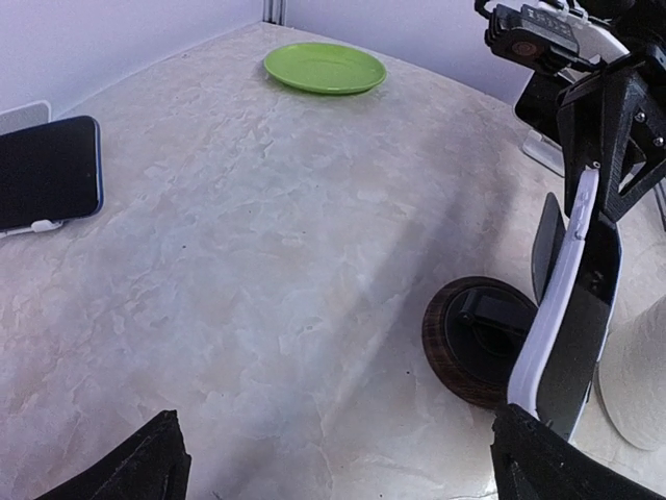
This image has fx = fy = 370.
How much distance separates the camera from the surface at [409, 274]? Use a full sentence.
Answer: Relative to the camera, the surface at [409, 274] sits at a depth of 24.5 cm.
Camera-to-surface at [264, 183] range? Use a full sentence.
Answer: Seen from the camera, the surface at [264, 183] lies at a depth of 28.5 cm.
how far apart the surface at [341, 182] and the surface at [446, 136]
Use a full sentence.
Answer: The segment joining the surface at [341, 182] and the surface at [446, 136] has a length of 14.9 cm.
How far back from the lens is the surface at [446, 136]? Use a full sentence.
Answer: The camera sees the surface at [446, 136] at a depth of 36.6 cm.
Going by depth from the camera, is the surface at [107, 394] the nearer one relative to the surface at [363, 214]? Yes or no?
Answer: yes
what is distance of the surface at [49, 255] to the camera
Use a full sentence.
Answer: The distance from the camera to the surface at [49, 255] is 21.6 cm.
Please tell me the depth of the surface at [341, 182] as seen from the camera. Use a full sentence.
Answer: The distance from the camera to the surface at [341, 182] is 29.6 cm.
